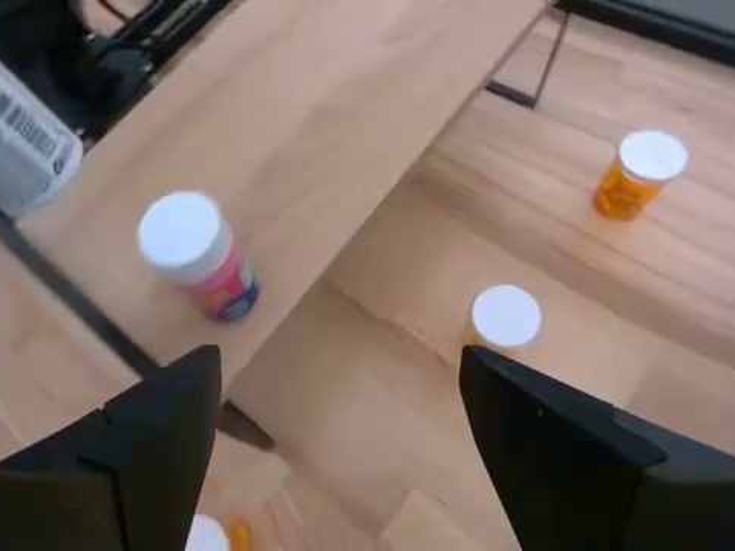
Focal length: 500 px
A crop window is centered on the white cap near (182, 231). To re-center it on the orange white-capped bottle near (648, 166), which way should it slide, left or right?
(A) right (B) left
(A)

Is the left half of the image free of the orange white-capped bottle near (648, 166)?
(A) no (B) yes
(B)

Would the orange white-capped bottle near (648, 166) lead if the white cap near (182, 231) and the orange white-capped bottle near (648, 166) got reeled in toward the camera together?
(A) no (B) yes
(A)

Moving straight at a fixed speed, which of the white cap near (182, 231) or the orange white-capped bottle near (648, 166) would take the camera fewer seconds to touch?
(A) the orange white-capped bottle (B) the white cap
(B)

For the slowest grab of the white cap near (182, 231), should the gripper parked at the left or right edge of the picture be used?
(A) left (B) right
(B)

